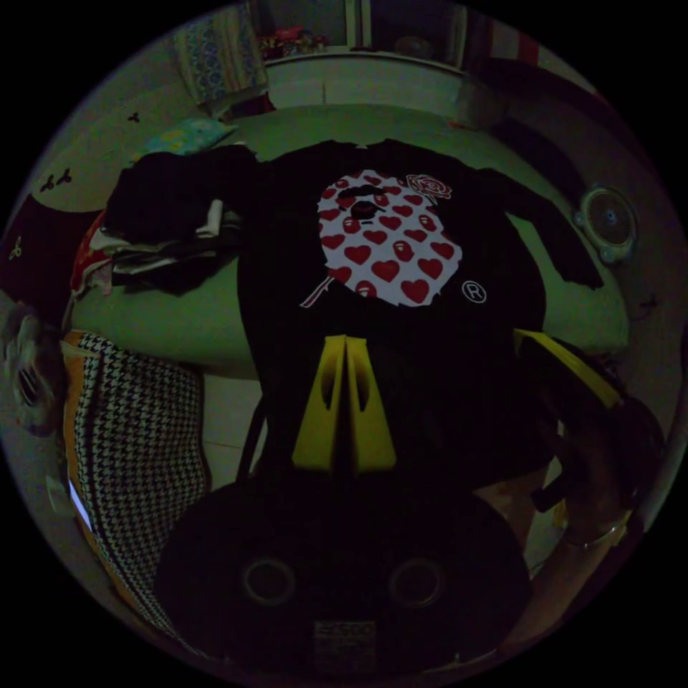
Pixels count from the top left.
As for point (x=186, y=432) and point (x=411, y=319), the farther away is point (x=186, y=432).
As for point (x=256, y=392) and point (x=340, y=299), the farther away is point (x=256, y=392).
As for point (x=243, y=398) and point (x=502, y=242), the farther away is point (x=243, y=398).
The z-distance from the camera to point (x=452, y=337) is 39.7 cm.
